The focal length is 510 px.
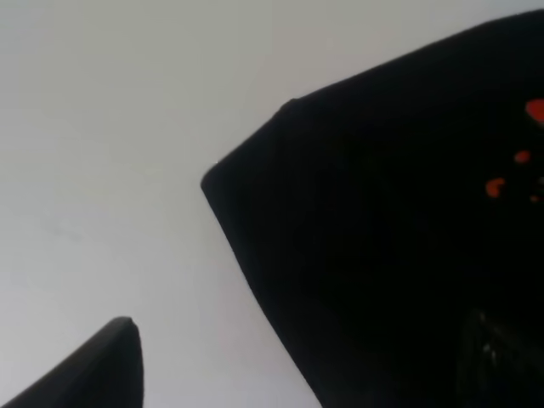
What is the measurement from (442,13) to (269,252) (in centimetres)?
12.6

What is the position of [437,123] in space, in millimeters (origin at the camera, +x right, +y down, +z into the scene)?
(62, -32, 200)

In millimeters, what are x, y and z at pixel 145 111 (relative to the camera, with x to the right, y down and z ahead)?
(-58, -42, 227)

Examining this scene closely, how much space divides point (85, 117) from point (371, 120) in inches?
4.87

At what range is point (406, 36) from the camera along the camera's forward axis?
0.223 m

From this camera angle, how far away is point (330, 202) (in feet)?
0.678

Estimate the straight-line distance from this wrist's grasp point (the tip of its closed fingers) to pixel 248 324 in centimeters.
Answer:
9.5

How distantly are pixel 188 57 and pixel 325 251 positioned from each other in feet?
0.342

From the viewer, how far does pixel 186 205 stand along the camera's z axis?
0.726 ft

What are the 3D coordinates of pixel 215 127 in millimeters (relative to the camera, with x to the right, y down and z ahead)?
(-27, -35, 224)

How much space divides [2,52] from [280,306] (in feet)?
0.555

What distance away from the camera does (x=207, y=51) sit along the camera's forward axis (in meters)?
0.228

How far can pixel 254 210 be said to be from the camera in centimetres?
21.4

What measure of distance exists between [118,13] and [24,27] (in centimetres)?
4.4

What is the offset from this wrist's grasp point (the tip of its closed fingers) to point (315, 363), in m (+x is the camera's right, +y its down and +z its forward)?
(0.012, 0.033, 0.085)

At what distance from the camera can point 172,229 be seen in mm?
221

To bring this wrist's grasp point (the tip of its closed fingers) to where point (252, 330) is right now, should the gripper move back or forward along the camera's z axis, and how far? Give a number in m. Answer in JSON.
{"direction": "forward", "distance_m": 0.091}

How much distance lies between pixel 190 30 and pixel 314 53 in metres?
0.056

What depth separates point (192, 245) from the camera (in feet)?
0.720

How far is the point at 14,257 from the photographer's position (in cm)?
22.3

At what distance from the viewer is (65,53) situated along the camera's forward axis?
0.761 ft

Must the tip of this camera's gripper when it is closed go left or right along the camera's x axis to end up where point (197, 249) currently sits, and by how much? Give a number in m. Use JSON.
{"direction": "left", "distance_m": 0.037}
